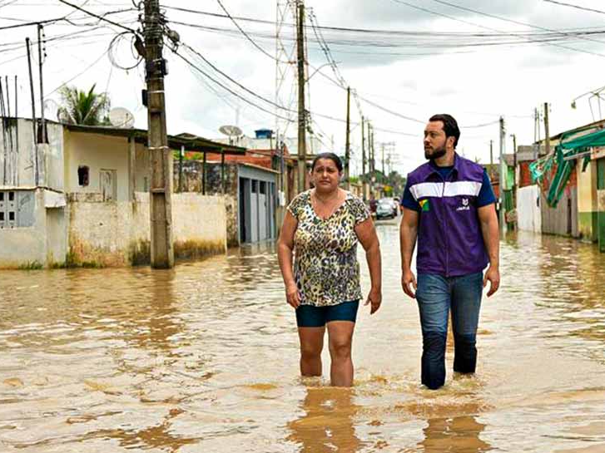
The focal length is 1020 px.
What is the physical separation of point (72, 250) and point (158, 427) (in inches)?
672

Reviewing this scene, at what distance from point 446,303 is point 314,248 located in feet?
3.09

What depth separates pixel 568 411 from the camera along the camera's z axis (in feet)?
20.4

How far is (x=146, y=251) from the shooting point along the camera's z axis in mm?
22927

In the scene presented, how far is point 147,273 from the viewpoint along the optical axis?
66.1 feet

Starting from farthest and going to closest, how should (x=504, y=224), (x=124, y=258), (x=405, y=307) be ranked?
(x=504, y=224) → (x=124, y=258) → (x=405, y=307)

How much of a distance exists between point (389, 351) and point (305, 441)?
3.94m

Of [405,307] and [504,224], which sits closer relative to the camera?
[405,307]

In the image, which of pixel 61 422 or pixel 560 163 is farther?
pixel 560 163

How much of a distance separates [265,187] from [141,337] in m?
33.5

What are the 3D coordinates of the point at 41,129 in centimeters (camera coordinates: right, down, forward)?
(-572, -213, 2251)

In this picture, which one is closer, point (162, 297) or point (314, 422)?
point (314, 422)

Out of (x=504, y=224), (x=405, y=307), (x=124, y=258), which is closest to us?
(x=405, y=307)

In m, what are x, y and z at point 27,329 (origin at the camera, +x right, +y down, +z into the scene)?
(-2.99, 1.12, 11.16)

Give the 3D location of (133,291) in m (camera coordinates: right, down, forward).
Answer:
(-2.65, 1.02, 16.09)

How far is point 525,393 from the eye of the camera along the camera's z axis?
697 cm

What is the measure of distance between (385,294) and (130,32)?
942 cm

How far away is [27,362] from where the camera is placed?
28.6ft

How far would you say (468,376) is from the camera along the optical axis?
288 inches

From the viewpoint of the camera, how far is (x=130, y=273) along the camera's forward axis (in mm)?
20222

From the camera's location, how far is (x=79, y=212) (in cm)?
2257

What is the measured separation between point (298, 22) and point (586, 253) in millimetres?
16980

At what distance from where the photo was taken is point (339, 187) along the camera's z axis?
7012 mm
